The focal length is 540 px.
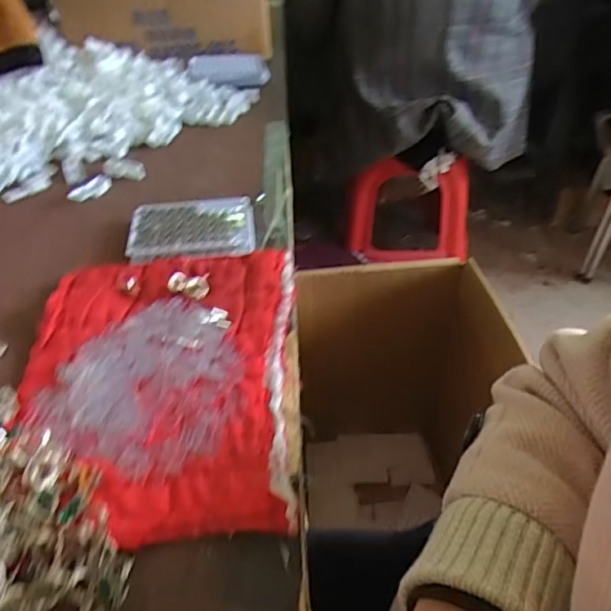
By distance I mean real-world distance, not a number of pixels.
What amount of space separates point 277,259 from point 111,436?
24.6 cm

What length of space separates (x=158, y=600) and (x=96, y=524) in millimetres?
59

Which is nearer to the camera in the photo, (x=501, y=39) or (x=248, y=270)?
(x=248, y=270)

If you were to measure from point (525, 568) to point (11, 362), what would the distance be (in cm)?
42.2

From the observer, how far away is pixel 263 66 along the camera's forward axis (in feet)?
3.340

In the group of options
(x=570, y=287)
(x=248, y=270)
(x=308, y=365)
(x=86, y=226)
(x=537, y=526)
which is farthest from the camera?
(x=570, y=287)

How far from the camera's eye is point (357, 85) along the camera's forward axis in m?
1.223

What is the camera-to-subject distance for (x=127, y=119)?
2.719 ft

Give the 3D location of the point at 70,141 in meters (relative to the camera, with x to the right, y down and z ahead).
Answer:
(-0.333, -0.232, 0.768)

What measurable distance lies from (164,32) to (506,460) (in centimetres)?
99.6

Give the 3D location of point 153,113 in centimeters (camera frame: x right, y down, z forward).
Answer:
(-23.0, -29.0, 82.0)

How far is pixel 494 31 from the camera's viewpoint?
1143 millimetres

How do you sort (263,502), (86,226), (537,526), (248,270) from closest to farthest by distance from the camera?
(537,526)
(263,502)
(248,270)
(86,226)

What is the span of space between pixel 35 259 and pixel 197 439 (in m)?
0.311

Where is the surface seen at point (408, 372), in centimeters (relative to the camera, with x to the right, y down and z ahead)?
(20.9, 13.6, 110.5)

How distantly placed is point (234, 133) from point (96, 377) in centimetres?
50.9

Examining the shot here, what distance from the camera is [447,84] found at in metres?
1.217

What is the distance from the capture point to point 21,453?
1.249 ft

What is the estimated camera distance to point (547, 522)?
0.903 ft

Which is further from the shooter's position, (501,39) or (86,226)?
(501,39)

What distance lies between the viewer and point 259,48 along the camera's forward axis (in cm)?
110.4

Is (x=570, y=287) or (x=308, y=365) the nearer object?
(x=308, y=365)

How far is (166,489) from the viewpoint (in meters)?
0.371
